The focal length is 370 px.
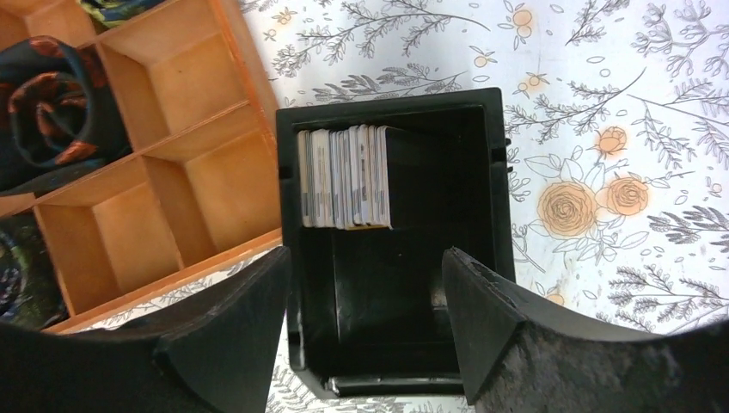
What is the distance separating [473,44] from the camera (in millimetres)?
266

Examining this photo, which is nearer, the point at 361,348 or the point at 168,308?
the point at 168,308

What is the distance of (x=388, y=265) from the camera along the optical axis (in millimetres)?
269

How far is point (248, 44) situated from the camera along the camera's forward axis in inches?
10.48

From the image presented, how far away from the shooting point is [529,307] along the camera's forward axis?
0.085 m

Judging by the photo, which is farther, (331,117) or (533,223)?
(533,223)

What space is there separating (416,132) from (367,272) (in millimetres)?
111

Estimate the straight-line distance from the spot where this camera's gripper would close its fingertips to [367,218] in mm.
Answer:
53

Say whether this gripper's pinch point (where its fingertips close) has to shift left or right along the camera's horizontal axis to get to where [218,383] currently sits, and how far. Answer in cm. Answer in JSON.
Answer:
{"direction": "left", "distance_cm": 3.2}

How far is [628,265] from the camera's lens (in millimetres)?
252

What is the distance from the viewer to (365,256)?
0.270m

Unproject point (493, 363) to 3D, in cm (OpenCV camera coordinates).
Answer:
(3.1, 3.7, 9.0)

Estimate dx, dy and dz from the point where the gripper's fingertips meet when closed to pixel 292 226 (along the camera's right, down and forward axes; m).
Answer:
(-0.040, -0.010, 0.051)

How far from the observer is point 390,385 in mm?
230

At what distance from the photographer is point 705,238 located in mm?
247

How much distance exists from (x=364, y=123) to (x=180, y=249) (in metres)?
0.145

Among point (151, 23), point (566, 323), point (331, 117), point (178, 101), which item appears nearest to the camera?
point (566, 323)

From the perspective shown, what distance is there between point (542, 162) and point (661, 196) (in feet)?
0.270

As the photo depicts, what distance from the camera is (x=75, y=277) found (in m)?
0.255

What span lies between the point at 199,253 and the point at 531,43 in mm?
277

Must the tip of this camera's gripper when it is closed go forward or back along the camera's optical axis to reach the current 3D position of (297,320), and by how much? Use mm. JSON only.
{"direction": "forward", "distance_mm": 49}

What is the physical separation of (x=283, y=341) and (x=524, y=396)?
234 millimetres

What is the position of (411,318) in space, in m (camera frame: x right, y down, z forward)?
(0.031, 0.077, 0.266)

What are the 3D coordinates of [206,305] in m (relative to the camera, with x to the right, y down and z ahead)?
(-0.038, 0.022, 0.087)

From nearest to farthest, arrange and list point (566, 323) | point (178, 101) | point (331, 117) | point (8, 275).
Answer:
point (566, 323) < point (331, 117) < point (8, 275) < point (178, 101)

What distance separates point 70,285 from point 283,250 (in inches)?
8.02

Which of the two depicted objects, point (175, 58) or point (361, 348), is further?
point (175, 58)
